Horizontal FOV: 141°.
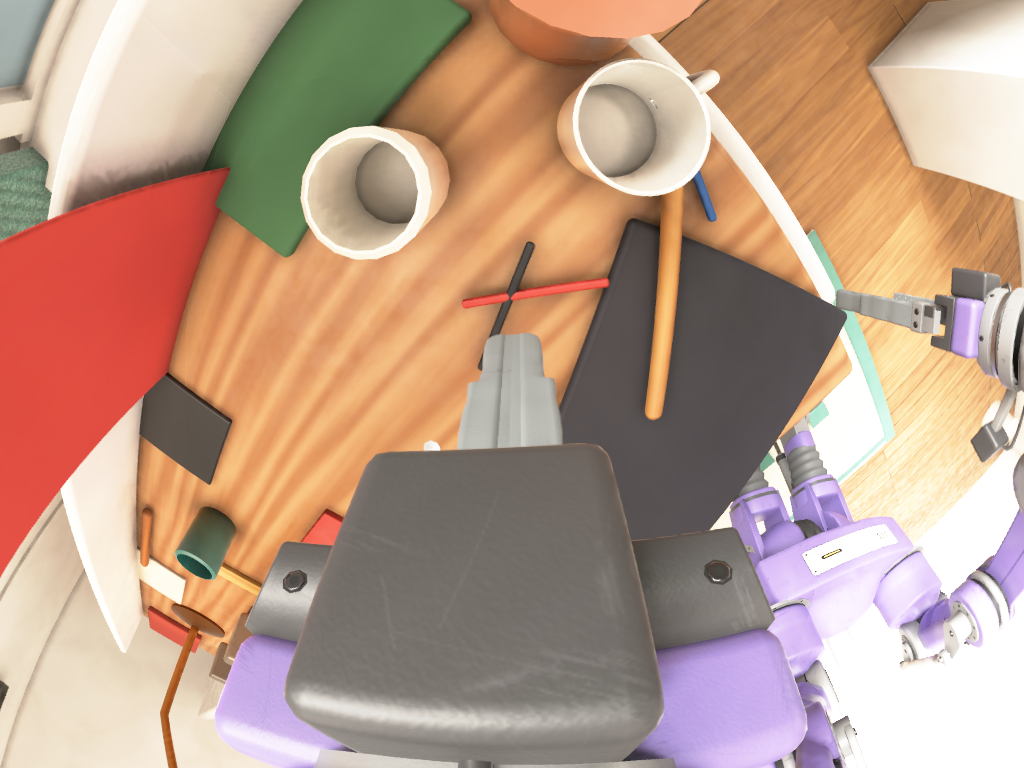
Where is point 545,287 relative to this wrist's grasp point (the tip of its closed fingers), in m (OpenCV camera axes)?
(0.028, -0.070, 0.182)

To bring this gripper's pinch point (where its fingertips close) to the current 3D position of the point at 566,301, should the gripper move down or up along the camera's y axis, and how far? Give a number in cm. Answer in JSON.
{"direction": "up", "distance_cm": 6.2}

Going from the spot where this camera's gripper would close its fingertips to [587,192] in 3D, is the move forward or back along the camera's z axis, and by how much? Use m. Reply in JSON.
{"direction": "forward", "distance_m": 0.151}

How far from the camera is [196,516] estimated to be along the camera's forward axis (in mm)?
508

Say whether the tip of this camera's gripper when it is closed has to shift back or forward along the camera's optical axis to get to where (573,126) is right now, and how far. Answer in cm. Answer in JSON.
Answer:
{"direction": "forward", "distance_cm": 4.3}

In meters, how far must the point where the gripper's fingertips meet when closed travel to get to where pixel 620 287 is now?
0.218

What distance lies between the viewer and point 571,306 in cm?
37.5

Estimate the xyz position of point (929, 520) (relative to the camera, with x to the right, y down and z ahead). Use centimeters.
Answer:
(363.6, 118.9, 217.1)

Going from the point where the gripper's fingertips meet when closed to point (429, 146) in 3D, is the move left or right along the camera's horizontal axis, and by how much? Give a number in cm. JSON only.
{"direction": "left", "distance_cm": 5.9}

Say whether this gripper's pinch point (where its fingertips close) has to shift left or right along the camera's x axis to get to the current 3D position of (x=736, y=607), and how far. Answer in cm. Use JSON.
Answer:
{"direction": "right", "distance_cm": 3.1}

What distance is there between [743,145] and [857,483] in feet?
7.662

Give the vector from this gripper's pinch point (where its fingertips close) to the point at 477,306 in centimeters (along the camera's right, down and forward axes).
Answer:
(-3.1, -5.5, 18.9)

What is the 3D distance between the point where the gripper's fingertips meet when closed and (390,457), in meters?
0.121

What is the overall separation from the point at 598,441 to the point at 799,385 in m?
0.256

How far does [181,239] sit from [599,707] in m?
0.409

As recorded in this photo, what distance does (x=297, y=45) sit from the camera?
0.222m

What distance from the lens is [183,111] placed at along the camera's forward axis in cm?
18.8

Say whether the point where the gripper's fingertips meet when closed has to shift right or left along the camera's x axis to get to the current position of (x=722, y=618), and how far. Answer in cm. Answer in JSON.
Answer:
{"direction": "right", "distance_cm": 2.9}

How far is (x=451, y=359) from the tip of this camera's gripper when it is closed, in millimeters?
241

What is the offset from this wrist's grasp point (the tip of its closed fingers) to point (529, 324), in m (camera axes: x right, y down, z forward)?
(0.015, -0.043, 0.215)
